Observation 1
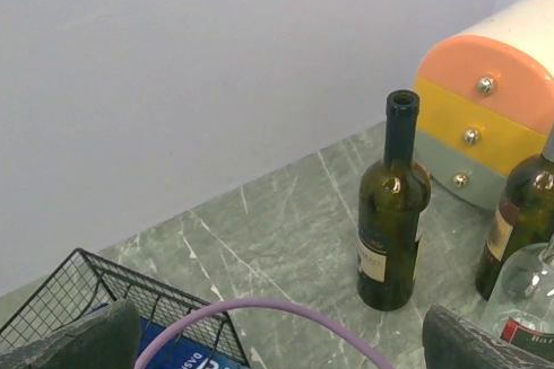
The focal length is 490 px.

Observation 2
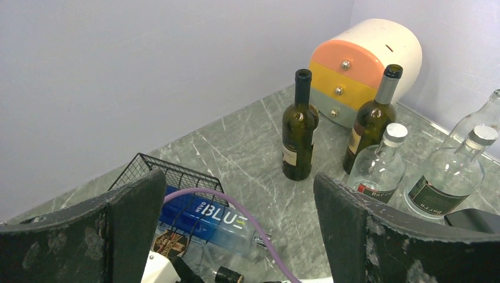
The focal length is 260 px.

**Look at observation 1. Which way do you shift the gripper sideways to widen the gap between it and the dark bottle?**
Left.

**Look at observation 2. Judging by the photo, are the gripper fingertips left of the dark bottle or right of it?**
Left.

